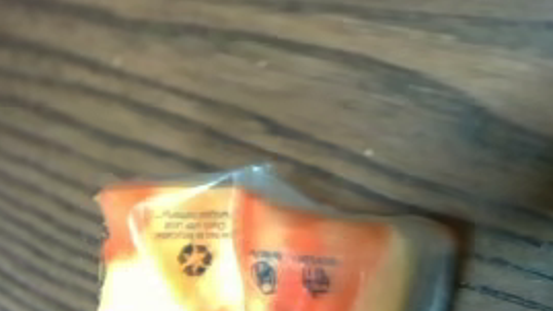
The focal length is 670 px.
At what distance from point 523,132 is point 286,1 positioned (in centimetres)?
4.8

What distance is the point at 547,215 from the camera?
95 mm

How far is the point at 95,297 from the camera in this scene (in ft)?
0.44

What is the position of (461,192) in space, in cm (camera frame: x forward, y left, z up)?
(10.1, -2.9, -0.6)

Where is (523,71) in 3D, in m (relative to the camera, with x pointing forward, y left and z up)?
(0.099, -0.037, 0.013)

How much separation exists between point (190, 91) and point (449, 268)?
0.192 feet

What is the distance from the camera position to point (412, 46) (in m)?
0.11

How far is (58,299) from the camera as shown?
0.14 m

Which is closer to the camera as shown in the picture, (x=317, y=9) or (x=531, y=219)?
(x=531, y=219)

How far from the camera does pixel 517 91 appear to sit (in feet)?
0.32

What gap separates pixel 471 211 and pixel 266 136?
0.04 m

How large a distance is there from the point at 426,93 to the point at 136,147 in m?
0.06

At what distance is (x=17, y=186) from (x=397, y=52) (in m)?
0.09

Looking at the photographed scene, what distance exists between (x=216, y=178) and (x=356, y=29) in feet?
0.11

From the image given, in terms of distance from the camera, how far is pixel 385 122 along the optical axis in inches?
4.27

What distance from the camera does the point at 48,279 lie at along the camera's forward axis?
141 mm

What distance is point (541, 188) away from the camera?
9.6 centimetres

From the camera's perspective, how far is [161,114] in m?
0.13

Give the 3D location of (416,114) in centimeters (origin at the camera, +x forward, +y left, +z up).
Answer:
(10.6, -2.3, 0.7)
